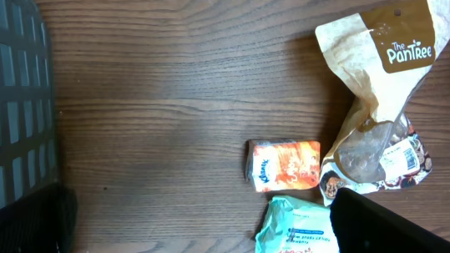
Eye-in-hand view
Question: Before I do anything, I need to know how wide the snack bag at (x=282, y=160) is. A rough figure will do.
Answer: 5 cm

Question: Give me a length estimate for the snack bag at (x=282, y=160). A rough figure will do.
Answer: 8 cm

Question: What's the depth to the snack bag at (x=282, y=160)? A rough figure will do.
Answer: 29 cm

